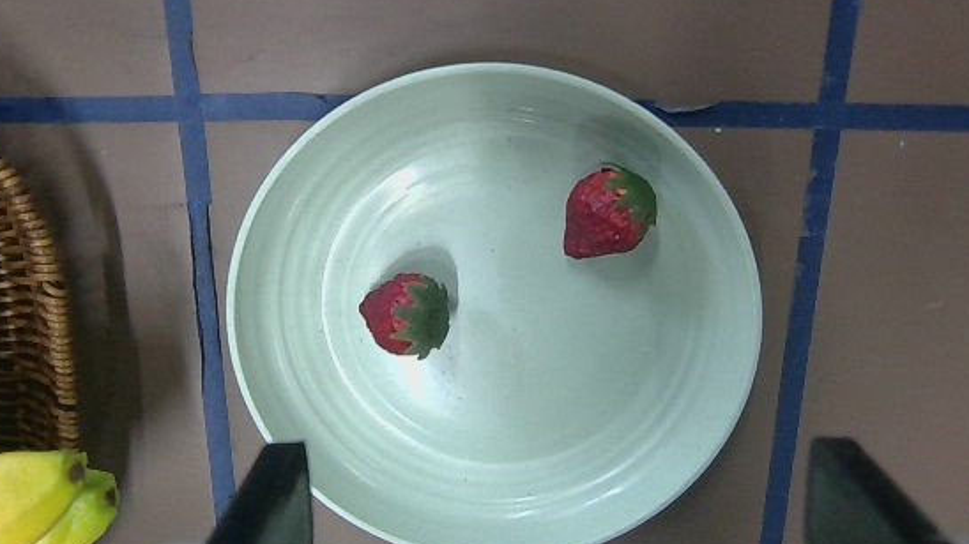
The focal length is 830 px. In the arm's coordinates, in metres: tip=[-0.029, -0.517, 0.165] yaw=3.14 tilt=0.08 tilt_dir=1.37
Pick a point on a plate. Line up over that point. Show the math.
Plate: at (660, 435)
Where the gripper would land: (542, 237)
Gap right in the picture ≈ 0.046 m
Gap up in the picture ≈ -0.080 m
Picture right, in the arm's axes = (cos(yaw), sin(yaw)) = (cos(3.14), sin(3.14)) = (-1.000, 0.002)
Picture up, in the arm's axes = (-sin(yaw), cos(yaw)) = (-0.002, -1.000)
Move = gap right · picture right + gap up · picture up = 0.046 · (-1.000, 0.002) + (-0.080) · (-0.002, -1.000) = (-0.046, 0.080) m
New position = tip + move = (-0.029, -0.517) + (-0.046, 0.080) = (-0.075, -0.437) m
Length of the move = √((-0.046)² + 0.080²) = 0.092 m
Lined up to begin with (within 0.02 m)? 0.092 ≥ 0.02, so no
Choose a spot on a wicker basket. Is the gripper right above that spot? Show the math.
Wicker basket: at (4, 295)
Where the gripper would land: (542, 237)
Gap right in the picture ≈ -0.212 m
Gap up in the picture ≈ -0.020 m
Picture right, in the arm's axes = (cos(yaw), sin(yaw)) = (cos(3.14), sin(3.14)) = (-1.000, 0.002)
Picture up, in the arm's axes = (-sin(yaw), cos(yaw)) = (-0.002, -1.000)
Move = gap right · picture right + gap up · picture up = -0.212 · (-1.000, 0.002) + (-0.020) · (-0.002, -1.000) = (0.212, 0.020) m
New position = tip + move = (-0.029, -0.517) + (0.212, 0.020) = (0.183, -0.497) m
Length of the move = √(0.212² + 0.020²) = 0.213 m
Lined up (within 0.02 m)? 0.213 ≥ 0.02, so no
